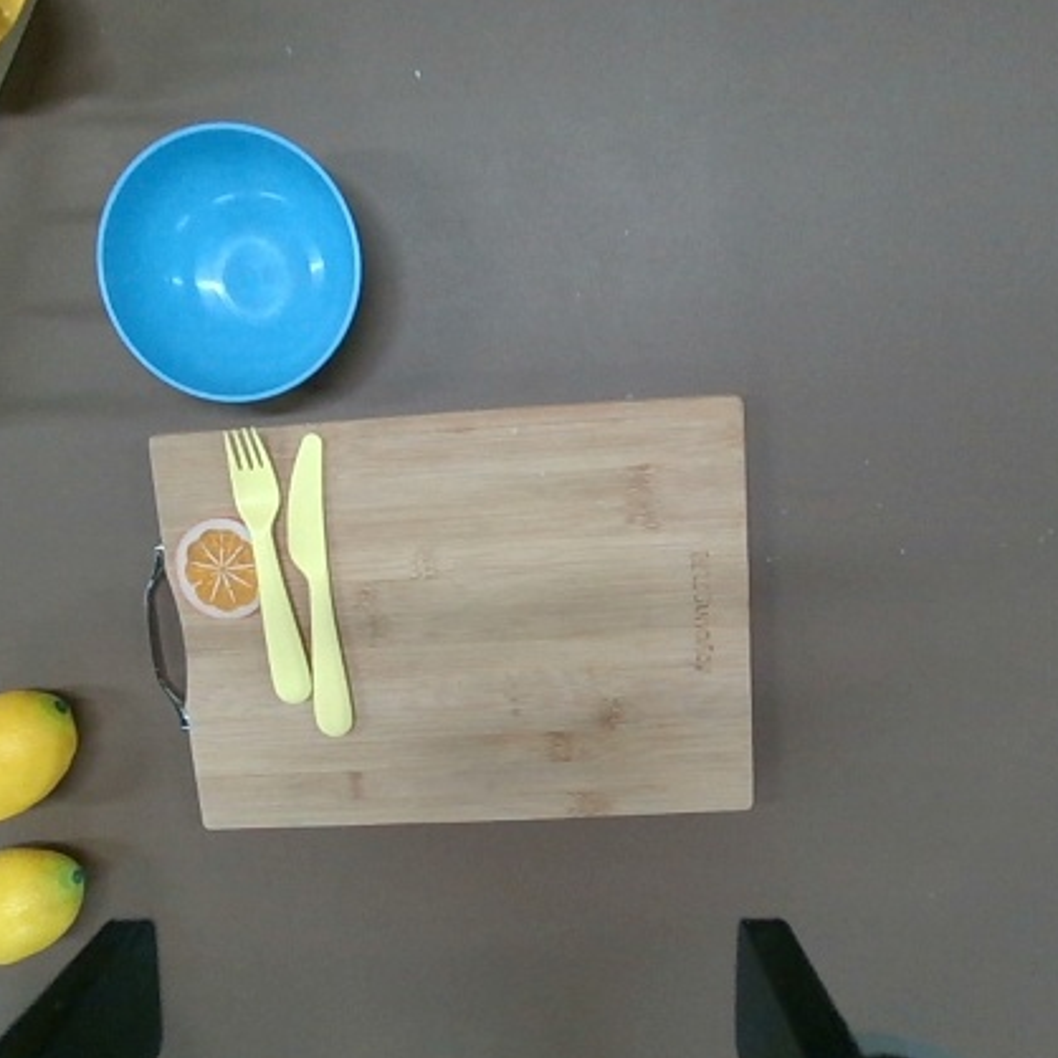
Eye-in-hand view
- Do you know how wide the orange near (213,553) is (cm)? Format: JSON
- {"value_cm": 4.5}
